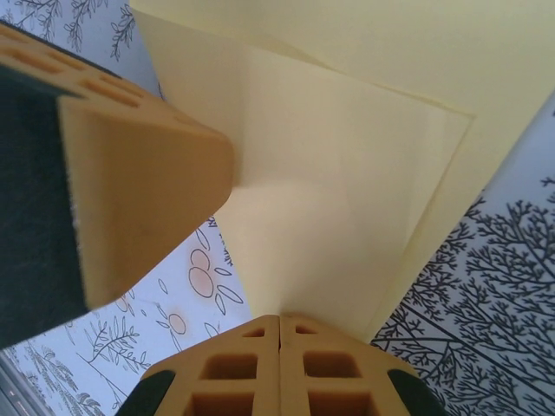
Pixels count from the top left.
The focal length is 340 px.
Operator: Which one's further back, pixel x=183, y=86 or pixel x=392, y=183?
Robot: Pixel x=183, y=86.
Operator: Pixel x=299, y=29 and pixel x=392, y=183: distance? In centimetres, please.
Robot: 3.9 centimetres
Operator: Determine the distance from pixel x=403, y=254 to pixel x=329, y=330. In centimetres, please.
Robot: Somewhere around 2.5 centimetres.
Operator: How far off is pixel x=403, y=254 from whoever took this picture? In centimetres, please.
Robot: Roughly 7.1 centimetres.
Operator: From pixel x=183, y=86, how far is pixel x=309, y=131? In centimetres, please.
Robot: ~3.9 centimetres
